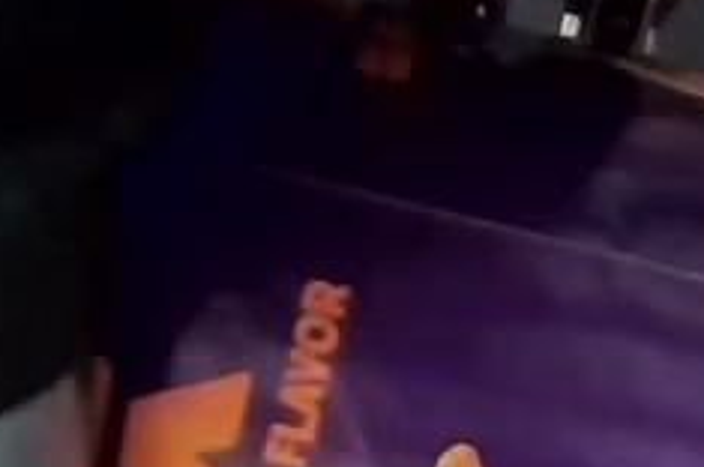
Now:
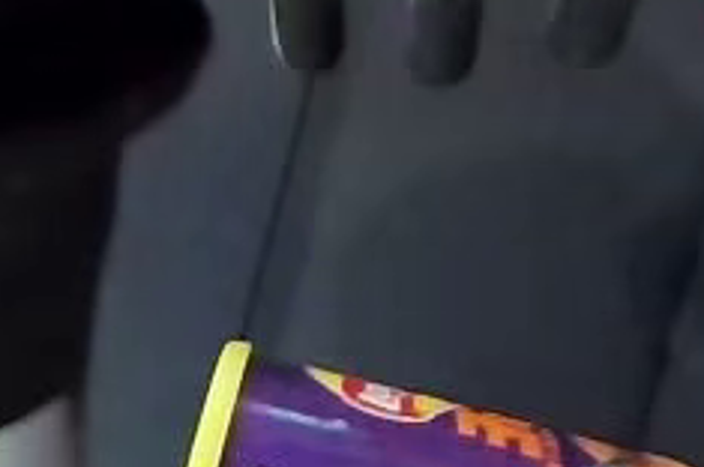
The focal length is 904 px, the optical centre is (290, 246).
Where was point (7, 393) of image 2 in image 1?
on the gripper
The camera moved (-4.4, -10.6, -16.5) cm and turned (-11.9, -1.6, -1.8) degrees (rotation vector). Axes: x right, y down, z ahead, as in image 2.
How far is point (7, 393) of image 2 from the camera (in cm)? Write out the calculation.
Same point in image 1: it moves with the camera, so can't triangulate
Estimated depth ≈ 6.6 cm
